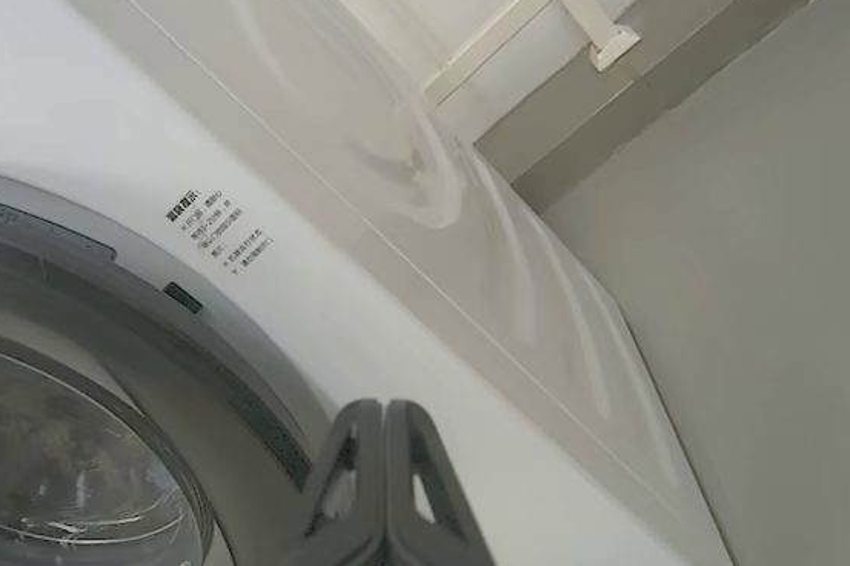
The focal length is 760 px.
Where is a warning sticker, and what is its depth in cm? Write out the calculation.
Location: (208, 217)
Edge pixels: (183, 195), (256, 259)
Size in the image = sqrt((256 - 183)^2 + (259 - 195)^2) = 97 px
True size: about 4.6 cm
Distance = focal length * true size / size in the image = 760 * 4.6 / 97 = 36.0 cm
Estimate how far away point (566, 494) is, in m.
0.45
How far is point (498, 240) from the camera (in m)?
0.60
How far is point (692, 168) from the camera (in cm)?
93.2
